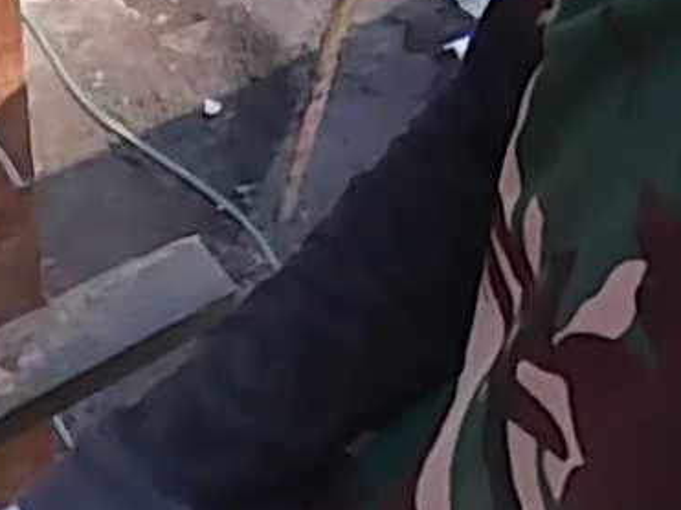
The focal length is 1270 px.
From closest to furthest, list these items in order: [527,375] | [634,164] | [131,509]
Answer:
[634,164] < [527,375] < [131,509]

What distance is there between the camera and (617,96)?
0.880 feet

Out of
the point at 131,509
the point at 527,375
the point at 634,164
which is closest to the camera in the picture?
the point at 634,164

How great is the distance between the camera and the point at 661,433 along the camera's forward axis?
0.813 feet

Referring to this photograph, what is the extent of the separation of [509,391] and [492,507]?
0.03 meters

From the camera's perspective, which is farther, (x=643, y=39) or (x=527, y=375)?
(x=527, y=375)

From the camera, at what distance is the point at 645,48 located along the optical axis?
26.0 centimetres

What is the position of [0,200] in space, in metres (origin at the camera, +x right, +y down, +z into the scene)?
(-0.154, -0.024, 0.562)

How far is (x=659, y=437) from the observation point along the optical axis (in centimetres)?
24.8

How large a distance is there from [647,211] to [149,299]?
45.9 cm

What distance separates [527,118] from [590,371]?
0.227 feet

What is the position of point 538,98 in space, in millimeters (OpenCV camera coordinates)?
(46, -37, 302)

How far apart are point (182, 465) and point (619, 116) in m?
0.23

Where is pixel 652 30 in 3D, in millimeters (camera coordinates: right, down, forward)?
(62, -45, 259)

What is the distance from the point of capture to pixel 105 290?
67.9 centimetres

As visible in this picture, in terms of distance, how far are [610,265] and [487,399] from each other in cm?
6.6

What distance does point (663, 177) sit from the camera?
251mm

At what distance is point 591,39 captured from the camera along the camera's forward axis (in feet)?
0.91

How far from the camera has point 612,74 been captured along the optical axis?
0.27 meters

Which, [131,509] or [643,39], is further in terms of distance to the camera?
[131,509]

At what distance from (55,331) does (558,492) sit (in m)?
0.43

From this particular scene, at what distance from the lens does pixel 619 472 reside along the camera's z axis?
262mm
